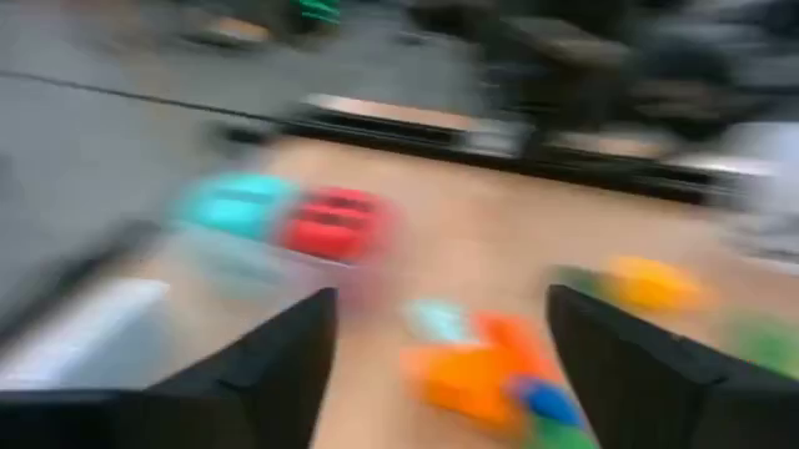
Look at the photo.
Side to side, the width of the red die at <337, 222> is about 7.3 cm.
The z-distance from the camera to the red die at <337, 222> is 31.7 cm.
